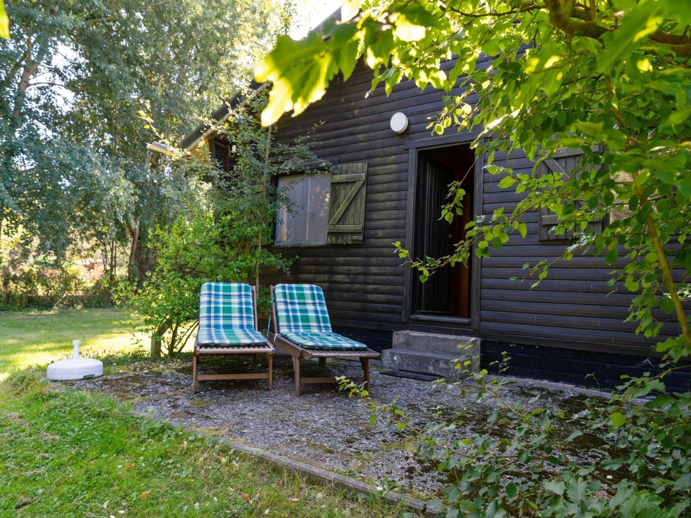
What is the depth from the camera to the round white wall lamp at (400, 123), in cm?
589.1
